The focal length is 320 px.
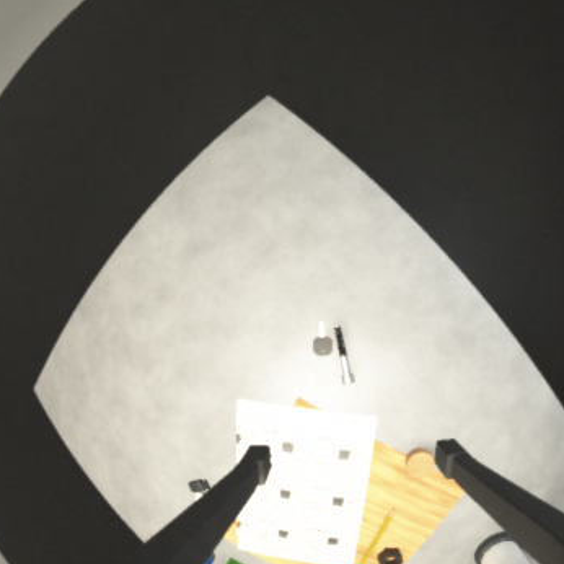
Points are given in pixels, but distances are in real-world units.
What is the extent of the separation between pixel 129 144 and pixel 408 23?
1.618 metres

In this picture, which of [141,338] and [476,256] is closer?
[141,338]

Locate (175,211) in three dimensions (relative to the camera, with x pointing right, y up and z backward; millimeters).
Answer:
(-183, 124, -527)

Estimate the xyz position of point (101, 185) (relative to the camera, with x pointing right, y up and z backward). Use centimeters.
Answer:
(-100.6, 56.4, -157.6)

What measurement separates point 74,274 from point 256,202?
1.542 meters

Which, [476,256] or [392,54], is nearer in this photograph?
[476,256]

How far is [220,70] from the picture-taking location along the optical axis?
1487 mm

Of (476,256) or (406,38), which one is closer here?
(476,256)

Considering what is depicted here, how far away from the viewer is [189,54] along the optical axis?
156.7 centimetres

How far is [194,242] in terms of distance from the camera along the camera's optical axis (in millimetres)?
511

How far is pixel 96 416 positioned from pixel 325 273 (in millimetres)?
513

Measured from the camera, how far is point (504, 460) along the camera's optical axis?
356mm

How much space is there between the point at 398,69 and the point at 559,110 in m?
0.863

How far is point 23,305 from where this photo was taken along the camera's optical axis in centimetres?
167.4

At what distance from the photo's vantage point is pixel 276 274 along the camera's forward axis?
0.472 meters

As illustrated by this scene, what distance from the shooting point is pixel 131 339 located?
1.717ft

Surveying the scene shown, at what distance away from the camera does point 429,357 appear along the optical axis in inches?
16.06

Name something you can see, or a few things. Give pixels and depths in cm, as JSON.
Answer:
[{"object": "nut", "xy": [393, 561], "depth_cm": 36.6}, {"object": "pencil", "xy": [375, 540], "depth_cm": 37.8}, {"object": "key", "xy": [321, 343], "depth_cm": 44.2}, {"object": "cylinder", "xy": [419, 462], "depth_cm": 37.2}, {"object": "bolt", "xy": [344, 359], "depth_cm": 42.1}, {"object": "plug", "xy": [199, 484], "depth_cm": 45.7}]
